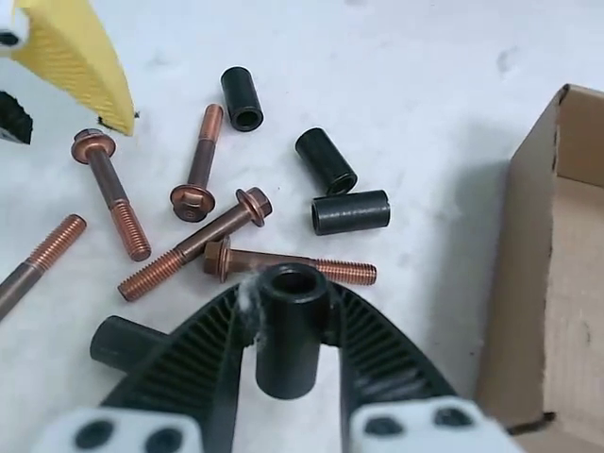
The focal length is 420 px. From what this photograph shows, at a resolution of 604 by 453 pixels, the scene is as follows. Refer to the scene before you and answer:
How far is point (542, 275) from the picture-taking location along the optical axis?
0.155 metres

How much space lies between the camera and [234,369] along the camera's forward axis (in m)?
0.106

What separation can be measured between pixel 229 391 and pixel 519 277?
13.0 cm

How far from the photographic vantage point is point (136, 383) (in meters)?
0.088

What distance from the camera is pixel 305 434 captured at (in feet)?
0.544

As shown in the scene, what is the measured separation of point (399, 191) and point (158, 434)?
0.178m

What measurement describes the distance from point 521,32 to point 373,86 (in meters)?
0.126

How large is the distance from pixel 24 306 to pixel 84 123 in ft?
0.357

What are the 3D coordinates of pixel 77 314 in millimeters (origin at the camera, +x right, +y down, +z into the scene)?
(-100, 38, 184)

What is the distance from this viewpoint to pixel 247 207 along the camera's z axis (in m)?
0.205

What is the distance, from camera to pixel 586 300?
194 mm

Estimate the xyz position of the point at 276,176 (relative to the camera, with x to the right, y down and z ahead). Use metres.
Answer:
(-0.018, -0.027, 0.227)

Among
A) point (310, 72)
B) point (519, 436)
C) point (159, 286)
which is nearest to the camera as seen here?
point (519, 436)

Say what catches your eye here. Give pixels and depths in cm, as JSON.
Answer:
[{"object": "sleeve", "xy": [288, 330], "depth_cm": 11.8}]

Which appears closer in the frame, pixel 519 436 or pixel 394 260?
pixel 519 436

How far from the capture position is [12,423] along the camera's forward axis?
16.1 cm

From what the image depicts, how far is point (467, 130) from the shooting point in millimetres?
250

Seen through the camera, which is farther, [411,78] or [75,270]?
[411,78]
